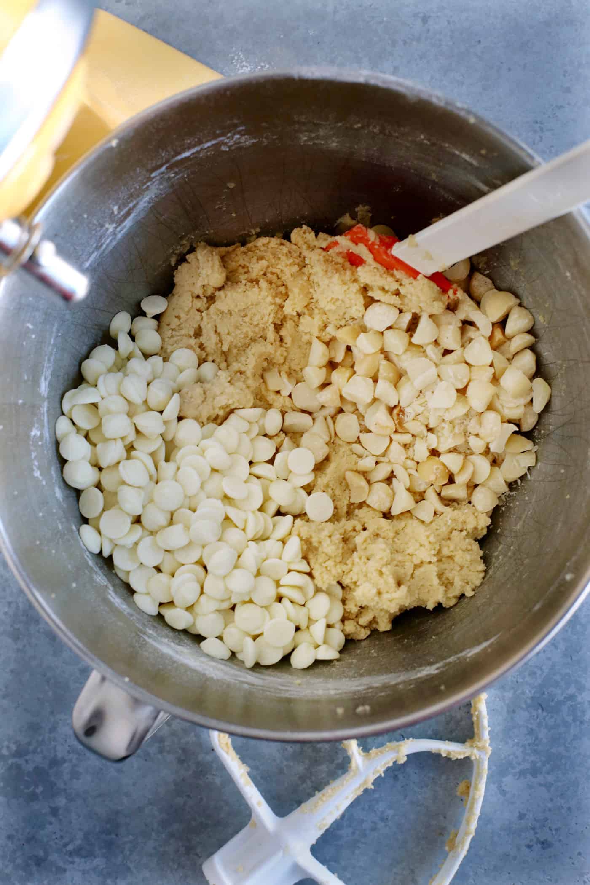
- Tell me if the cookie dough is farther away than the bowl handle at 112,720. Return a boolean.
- true
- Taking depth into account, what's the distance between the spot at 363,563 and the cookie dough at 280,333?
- 113 mm
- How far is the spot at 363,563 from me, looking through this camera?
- 416 mm
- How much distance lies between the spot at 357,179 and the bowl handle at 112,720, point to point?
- 251 mm
